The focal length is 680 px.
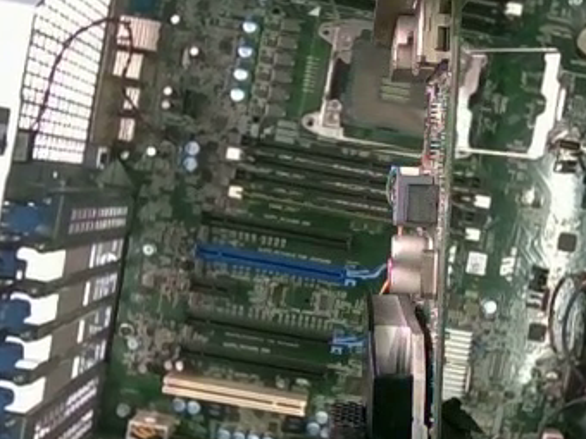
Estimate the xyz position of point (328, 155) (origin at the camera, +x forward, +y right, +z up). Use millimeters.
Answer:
(409, 22, 38)

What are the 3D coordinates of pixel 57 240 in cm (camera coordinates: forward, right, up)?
(32.1, -10.6, -0.9)

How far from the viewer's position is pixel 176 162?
16.41 inches

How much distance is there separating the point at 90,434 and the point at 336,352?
15.4cm

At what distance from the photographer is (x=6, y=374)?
1.020ft

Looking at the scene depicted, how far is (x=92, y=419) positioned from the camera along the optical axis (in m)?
0.41

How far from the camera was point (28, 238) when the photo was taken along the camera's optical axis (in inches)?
12.10

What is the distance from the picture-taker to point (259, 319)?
1.367ft

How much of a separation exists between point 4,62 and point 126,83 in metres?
0.13

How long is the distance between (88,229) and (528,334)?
0.26 metres

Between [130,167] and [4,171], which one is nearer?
[4,171]

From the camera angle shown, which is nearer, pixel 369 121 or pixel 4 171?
pixel 4 171

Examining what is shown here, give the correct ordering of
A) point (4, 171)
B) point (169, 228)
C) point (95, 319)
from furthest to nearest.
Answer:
point (169, 228)
point (95, 319)
point (4, 171)

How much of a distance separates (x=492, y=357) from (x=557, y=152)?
5.18 inches

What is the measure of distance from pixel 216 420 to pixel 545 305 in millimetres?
213

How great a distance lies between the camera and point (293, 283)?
1.359ft

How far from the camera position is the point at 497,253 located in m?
0.40

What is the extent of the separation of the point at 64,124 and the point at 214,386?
0.17 m

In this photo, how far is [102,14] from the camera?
37.2 centimetres

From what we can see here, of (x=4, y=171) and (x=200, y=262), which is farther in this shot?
(x=200, y=262)

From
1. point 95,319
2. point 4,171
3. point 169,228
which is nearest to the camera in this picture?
point 4,171

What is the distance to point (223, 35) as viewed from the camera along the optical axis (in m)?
0.41

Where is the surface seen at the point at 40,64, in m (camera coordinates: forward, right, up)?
(0.291, -0.103, 0.064)
